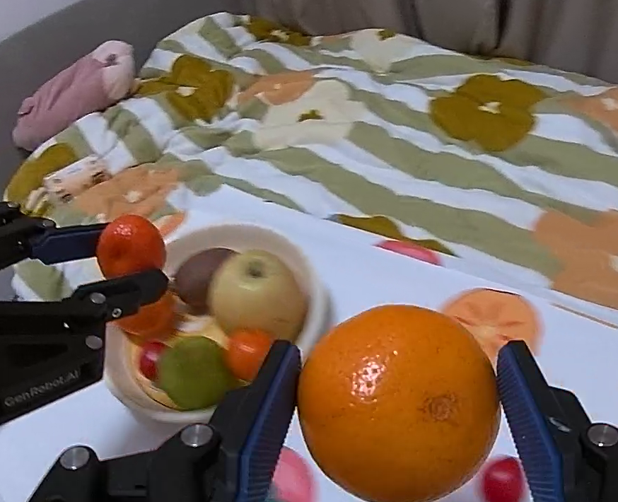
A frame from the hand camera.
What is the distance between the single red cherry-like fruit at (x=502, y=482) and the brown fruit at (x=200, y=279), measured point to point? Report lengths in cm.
26.7
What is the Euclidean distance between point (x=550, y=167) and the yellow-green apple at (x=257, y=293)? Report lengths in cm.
62.2
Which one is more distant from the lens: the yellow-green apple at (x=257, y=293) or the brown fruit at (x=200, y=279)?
brown fruit
